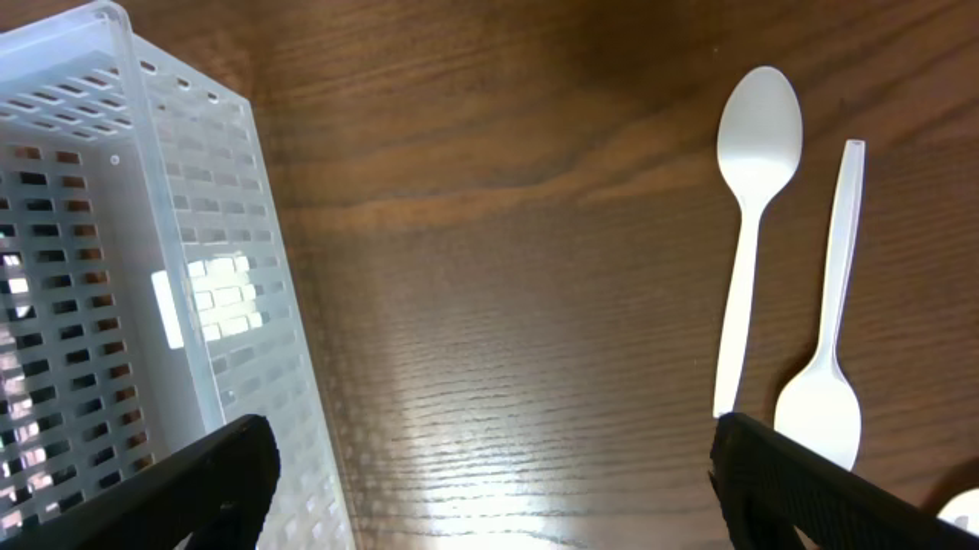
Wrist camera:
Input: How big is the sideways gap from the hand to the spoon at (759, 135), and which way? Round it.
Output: Just about 0.13 meters to the right.
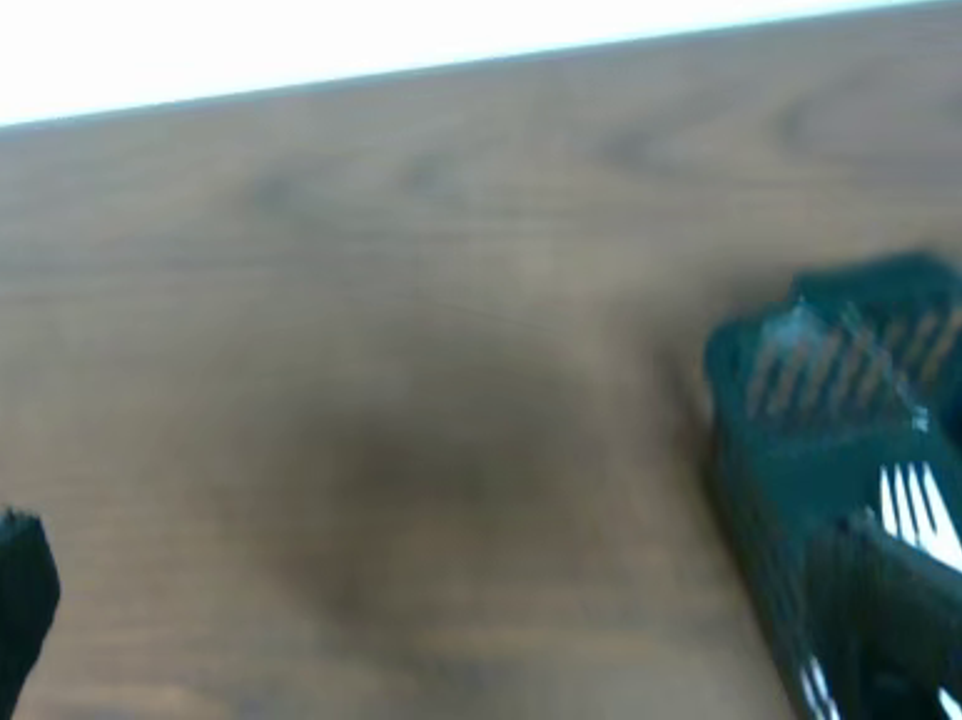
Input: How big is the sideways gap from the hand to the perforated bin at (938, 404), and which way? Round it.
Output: Just about 0.21 meters to the right.
